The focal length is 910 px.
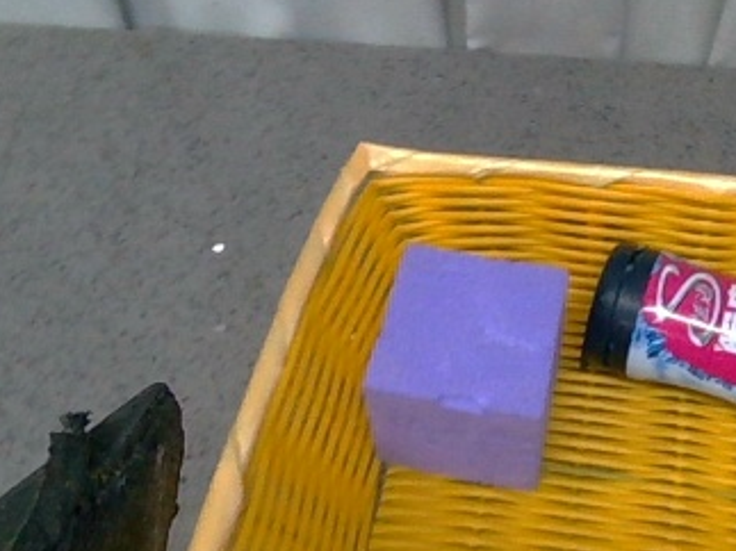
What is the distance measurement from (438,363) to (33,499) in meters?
0.211

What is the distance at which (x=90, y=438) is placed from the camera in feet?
0.295

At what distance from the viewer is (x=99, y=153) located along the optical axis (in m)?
0.469

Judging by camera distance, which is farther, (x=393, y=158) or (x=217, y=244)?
(x=217, y=244)

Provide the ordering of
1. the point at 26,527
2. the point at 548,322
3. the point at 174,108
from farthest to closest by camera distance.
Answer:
the point at 174,108 → the point at 548,322 → the point at 26,527

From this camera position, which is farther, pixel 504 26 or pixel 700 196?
pixel 504 26

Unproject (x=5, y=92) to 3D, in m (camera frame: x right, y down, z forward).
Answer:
(-0.193, -0.099, 0.507)

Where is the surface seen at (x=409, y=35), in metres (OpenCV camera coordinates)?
(0.023, -0.128, 0.483)

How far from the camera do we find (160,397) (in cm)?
9.7

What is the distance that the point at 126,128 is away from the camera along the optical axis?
478 millimetres

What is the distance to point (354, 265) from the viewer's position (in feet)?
1.123

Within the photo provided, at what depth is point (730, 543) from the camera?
302 mm

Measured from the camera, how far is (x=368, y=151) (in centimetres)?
36.3

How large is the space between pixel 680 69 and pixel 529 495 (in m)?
0.247

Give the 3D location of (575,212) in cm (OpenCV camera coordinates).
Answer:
(8.0, -2.4, 34.6)

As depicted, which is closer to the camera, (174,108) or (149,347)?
(149,347)

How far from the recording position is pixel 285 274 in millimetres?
407

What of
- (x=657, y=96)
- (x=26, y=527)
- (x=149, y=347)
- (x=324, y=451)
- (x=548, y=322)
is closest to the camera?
(x=26, y=527)

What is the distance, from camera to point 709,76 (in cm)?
44.6

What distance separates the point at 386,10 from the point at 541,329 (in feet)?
0.801

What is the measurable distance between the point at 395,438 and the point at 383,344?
0.039 meters

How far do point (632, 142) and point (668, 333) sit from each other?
148mm

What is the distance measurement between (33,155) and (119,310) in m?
0.118
